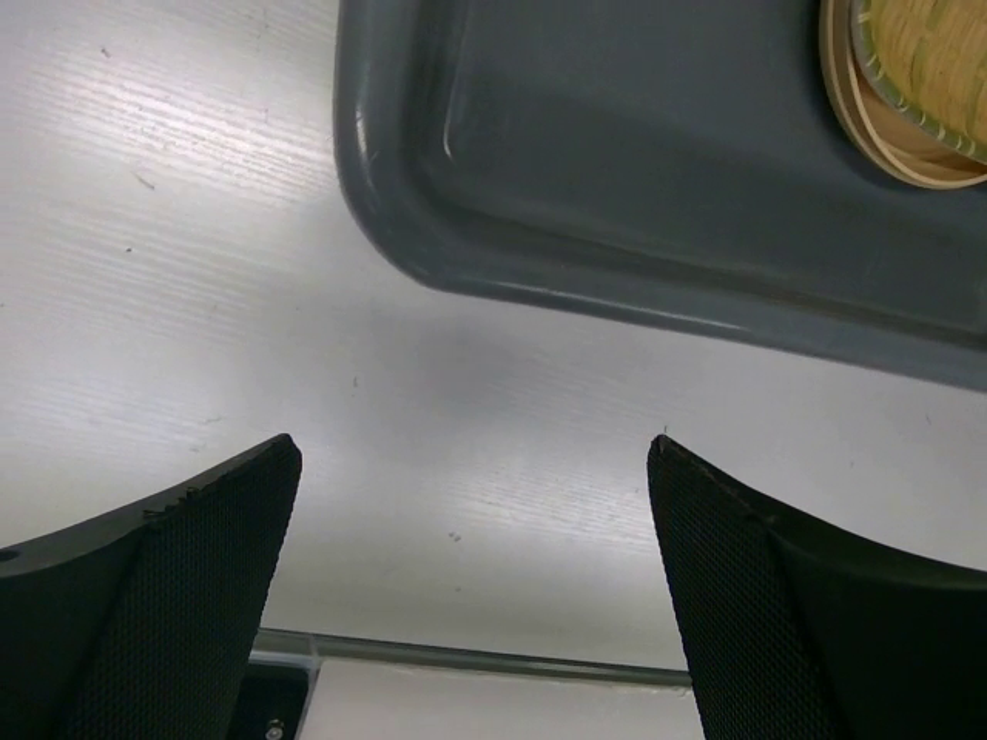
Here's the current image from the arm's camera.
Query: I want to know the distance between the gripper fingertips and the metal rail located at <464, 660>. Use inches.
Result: 12.7 in
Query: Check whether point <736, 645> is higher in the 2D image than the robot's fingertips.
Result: no
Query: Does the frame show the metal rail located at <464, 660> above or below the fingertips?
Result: below
